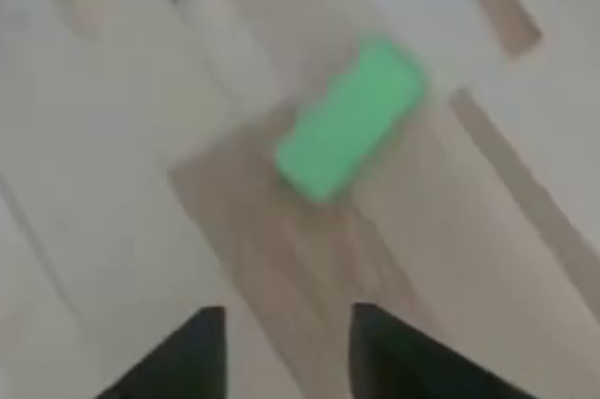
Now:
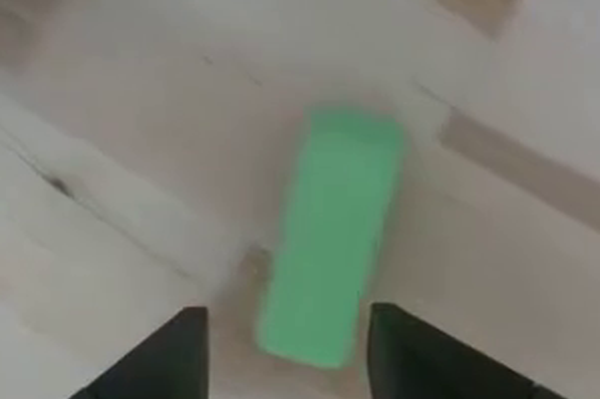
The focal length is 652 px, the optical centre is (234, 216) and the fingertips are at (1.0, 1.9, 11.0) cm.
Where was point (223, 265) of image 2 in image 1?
[261, 104]
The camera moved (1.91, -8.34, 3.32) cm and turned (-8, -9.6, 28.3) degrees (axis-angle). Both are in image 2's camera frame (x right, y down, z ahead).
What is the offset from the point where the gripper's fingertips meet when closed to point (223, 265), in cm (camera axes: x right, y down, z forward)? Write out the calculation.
Match in image 1: (261, 104)
Lens distortion: small
With the camera's turn undone = (261, 104) rotated by (8, 9.6, -28.3) degrees = (288, -18)
Disparity in y = -18 - 265 = -283 px
Pixels from centre = -18 - 216 = -234 px
Depth = (focal length · move down - pixels from centre · move ahead) / disparity = (652 · (-8.34) - (-234) · 3.32) / (-283) = (-5437.68 - (-776.88)) / (-283) = -4660.8 / (-283) = 16.5 cm
Right of the camera = (x - centre x) · depth / focal length = (223 - 234) · 16.5 / 652 = -0.3 cm
Down from the camera = (y - centre y) · depth / focal length = (265 - 216) · 16.5 / 652 = 1.2 cm
Offset = (right, down, depth) - fingertips = (-0.3, 1.2, 16.5) - (1.0, 1.9, 11.0) = (-1.3, -0.7, 5.5) cm
If I closed now, would that point be between the fingertips? no
